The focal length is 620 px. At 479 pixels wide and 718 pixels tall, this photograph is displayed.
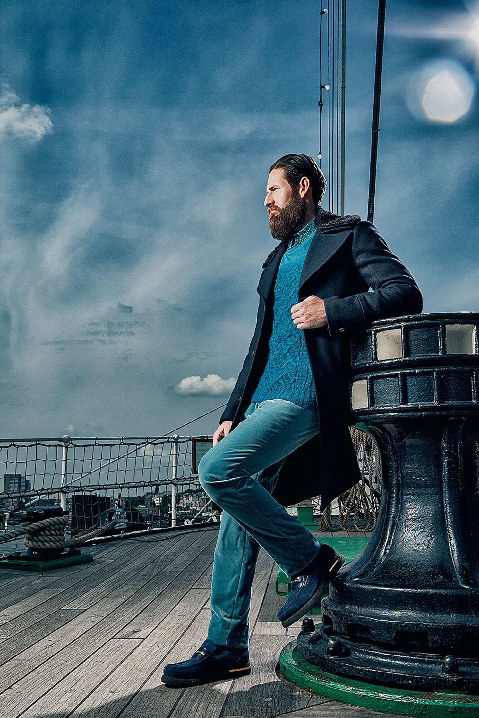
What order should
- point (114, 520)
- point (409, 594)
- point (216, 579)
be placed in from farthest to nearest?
point (114, 520) → point (216, 579) → point (409, 594)

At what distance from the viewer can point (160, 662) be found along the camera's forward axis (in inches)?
70.0

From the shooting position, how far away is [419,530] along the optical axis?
1.54m

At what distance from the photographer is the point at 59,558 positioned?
3.89 m

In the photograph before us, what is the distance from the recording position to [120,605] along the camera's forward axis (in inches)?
104

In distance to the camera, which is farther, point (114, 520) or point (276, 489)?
point (114, 520)

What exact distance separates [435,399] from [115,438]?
4901mm

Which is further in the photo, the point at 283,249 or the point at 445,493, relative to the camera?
the point at 283,249

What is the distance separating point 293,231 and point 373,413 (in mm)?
705

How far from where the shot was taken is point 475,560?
149 centimetres

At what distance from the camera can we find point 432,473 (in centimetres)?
154

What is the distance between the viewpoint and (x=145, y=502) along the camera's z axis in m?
6.05

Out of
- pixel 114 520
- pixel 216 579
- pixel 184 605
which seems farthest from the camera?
pixel 114 520

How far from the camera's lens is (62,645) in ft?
6.55

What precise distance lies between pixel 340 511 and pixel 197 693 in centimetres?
400

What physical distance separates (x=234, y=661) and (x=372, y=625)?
406 millimetres

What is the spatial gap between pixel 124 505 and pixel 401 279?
15.2 feet

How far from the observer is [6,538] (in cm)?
395

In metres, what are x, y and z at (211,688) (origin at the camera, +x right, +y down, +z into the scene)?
(-0.07, 0.82, 1.55)

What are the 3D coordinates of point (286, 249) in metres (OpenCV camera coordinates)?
(0.15, -0.36, 2.02)

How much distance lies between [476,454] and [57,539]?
3.05 metres

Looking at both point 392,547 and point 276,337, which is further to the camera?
point 276,337

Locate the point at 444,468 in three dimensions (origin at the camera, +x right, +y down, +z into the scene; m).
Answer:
(0.51, 0.27, 1.53)
